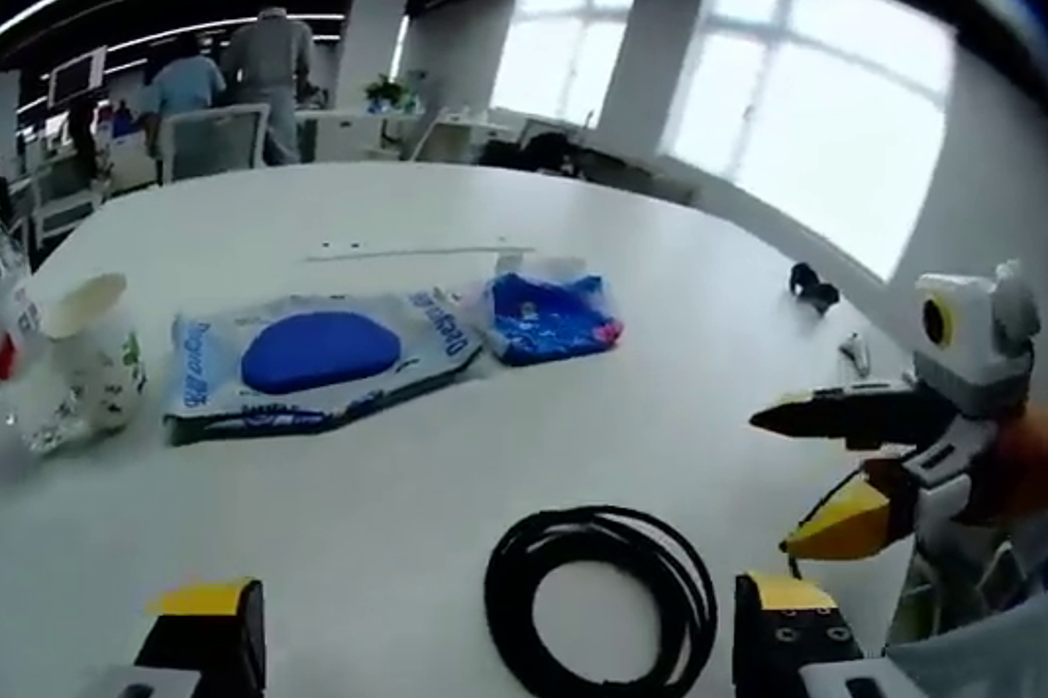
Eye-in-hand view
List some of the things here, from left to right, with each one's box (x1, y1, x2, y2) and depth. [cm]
- office chair: [161, 104, 269, 184]; 107.8 cm
- wet wipes package: [165, 290, 481, 445]; 24.5 cm
- green potted plant: [365, 75, 408, 114]; 257.2 cm
- clear plastic bag: [471, 255, 622, 367]; 34.9 cm
- small black object: [789, 263, 840, 314]; 80.2 cm

